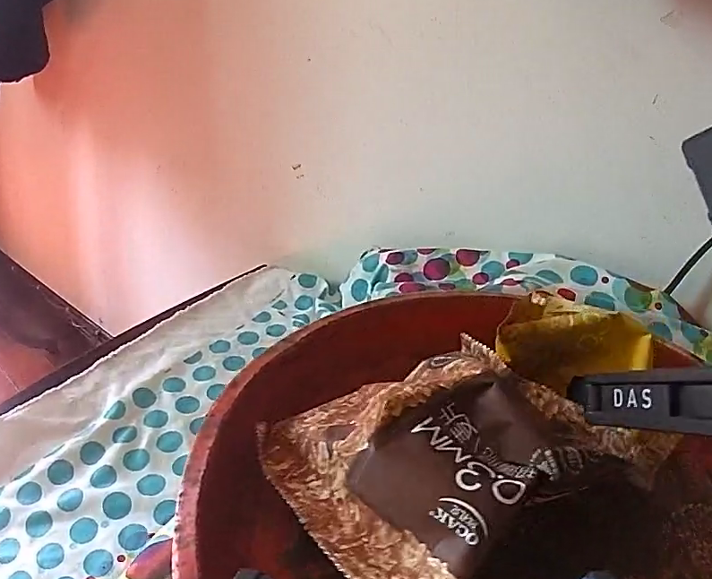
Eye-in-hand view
In terms of distance to the camera, which is greater: the brown snack packet @ 433,490 or the spot at 437,305?
spot at 437,305
Depth comparison between the spot at 493,427 and the spot at 251,405: which is farther?
spot at 251,405
What's the range from the camera to the spot at 93,246 (mm)? Just the number.
1134
